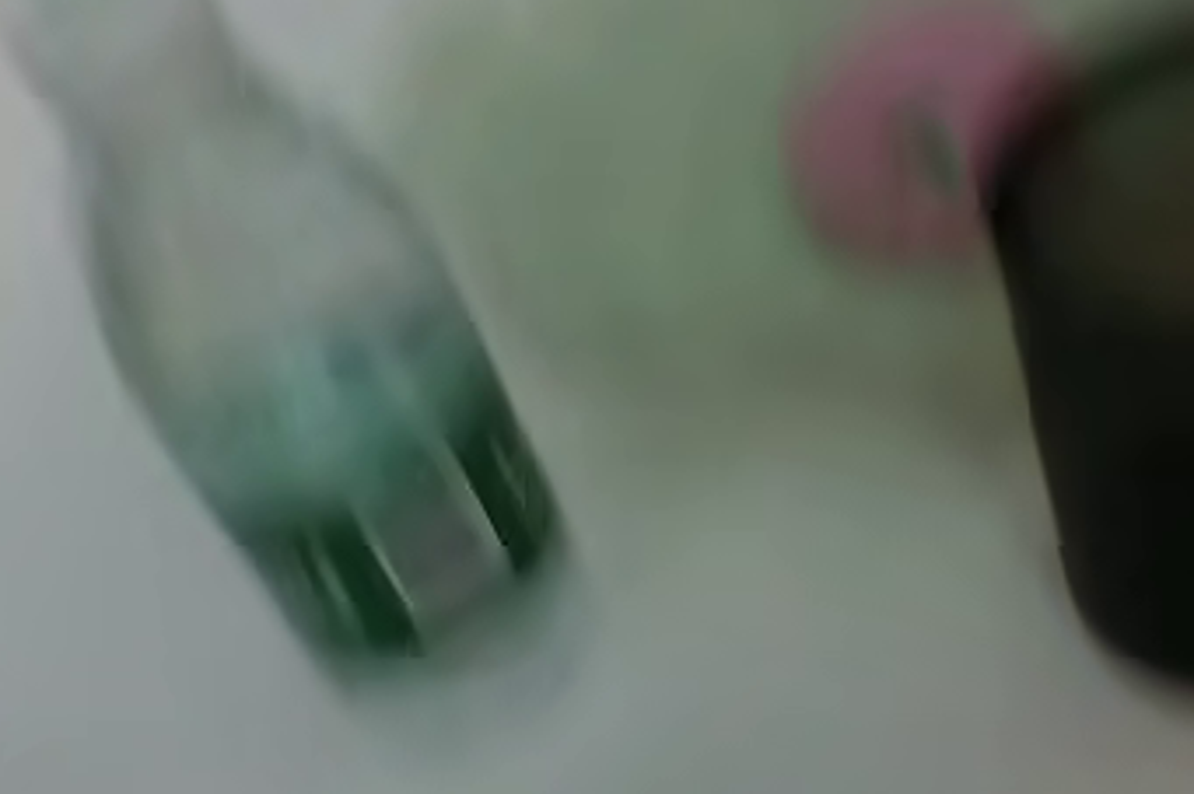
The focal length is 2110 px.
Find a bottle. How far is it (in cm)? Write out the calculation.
Pixel: (295, 348)
Edges: (116, 363), (395, 196)
Span in pixels = √((395 − 116)² + (363 − 196)²) = 325 px
Actual span ≈ 5.5 cm
Depth = focal length × actual span ÷ span in pixels = 2110 × 5.5 ÷ 325 = 35.7 cm
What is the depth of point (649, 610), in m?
0.444
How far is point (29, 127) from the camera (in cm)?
68.1
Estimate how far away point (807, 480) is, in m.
0.458
